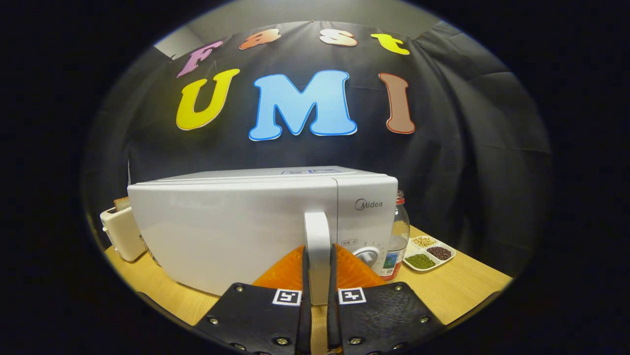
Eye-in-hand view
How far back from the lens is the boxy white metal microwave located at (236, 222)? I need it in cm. Looks like 13.9cm.
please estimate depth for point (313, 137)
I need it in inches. I'd say 18.7in.
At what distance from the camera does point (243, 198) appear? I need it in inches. The depth is 5.4in.
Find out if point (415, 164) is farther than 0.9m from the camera No.
